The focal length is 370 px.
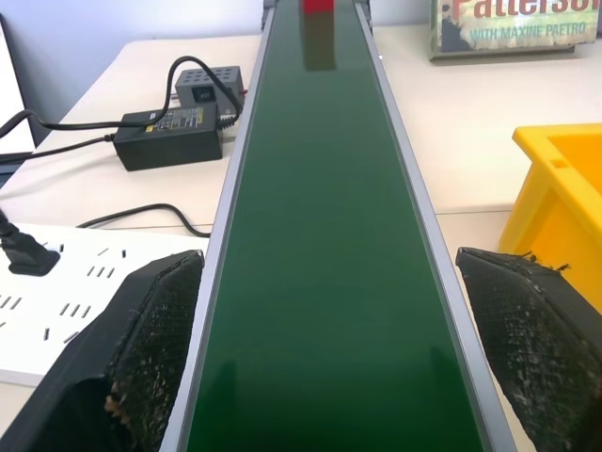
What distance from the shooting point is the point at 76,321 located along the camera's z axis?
194 mm

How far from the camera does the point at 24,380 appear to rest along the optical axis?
0.188m

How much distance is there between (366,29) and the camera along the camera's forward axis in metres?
0.336

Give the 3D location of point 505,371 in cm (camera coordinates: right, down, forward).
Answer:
(4.4, 3.1, 7.9)

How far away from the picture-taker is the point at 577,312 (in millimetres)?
64

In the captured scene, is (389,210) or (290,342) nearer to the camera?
(290,342)

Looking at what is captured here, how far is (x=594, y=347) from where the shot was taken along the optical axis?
57mm

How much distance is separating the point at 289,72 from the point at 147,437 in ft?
0.853

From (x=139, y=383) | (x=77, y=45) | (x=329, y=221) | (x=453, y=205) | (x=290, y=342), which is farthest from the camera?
(x=77, y=45)

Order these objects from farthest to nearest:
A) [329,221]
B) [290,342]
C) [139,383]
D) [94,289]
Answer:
[94,289] → [329,221] → [290,342] → [139,383]

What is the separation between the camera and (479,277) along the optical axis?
0.091 meters

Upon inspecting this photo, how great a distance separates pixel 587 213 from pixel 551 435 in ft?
0.353

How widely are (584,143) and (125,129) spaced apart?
34.1cm

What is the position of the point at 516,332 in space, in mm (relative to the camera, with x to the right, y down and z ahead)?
(44, 21, 75)

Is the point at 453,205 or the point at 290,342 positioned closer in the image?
the point at 290,342

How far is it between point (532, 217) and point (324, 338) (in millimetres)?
133

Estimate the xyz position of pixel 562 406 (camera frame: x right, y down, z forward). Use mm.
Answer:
(45, 31, 63)

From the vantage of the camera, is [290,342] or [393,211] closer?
[290,342]

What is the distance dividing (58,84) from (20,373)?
0.644 meters

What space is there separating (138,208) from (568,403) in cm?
29.8

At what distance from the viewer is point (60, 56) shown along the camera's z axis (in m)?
0.619

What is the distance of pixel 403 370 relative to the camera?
11.0 cm

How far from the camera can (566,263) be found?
6.55 inches
